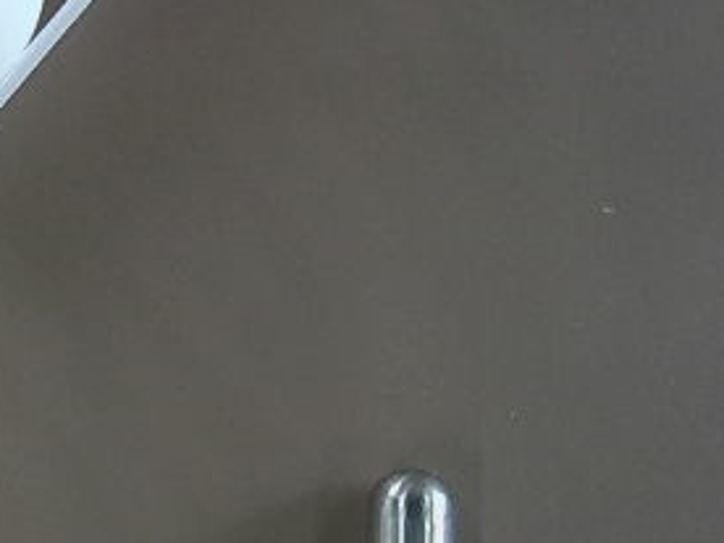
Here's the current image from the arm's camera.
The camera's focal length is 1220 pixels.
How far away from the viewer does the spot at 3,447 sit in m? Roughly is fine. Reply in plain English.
Looking through the camera, the spot at 3,447 is about 0.35 m away.
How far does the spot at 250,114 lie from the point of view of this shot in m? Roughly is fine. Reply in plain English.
The spot at 250,114 is at a depth of 0.37 m.
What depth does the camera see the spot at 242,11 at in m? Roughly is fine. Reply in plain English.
The spot at 242,11 has a depth from the camera of 0.37 m.
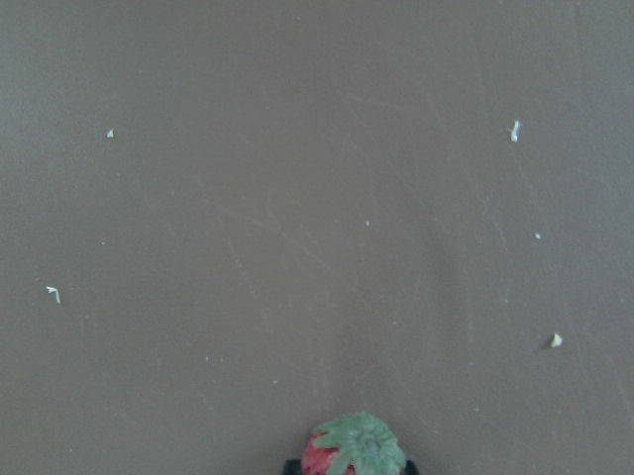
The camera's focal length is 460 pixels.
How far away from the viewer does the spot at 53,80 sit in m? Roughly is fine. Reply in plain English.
Looking through the camera, the spot at 53,80 is about 0.18 m away.
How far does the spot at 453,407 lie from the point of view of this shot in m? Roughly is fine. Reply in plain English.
The spot at 453,407 is at a depth of 0.15 m.
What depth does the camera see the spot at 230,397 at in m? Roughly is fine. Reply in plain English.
The spot at 230,397 has a depth from the camera of 0.16 m.
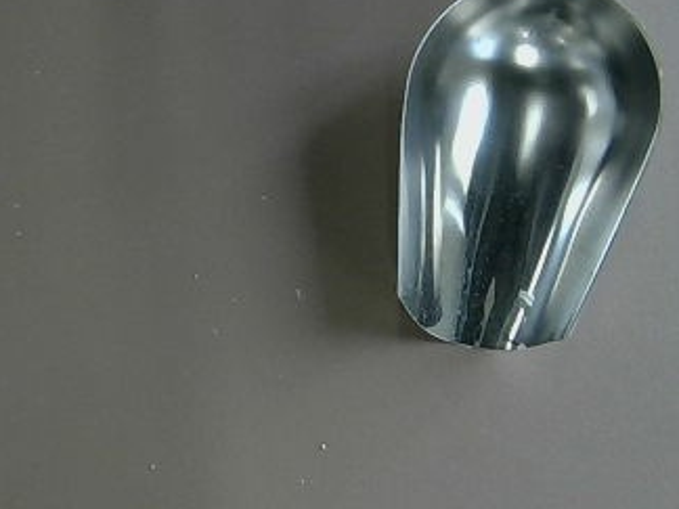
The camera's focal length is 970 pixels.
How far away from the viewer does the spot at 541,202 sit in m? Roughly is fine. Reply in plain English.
Looking through the camera, the spot at 541,202 is about 0.39 m away.
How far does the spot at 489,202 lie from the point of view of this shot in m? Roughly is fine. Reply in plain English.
The spot at 489,202 is at a depth of 0.39 m.
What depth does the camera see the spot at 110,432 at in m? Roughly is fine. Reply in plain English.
The spot at 110,432 has a depth from the camera of 0.40 m.
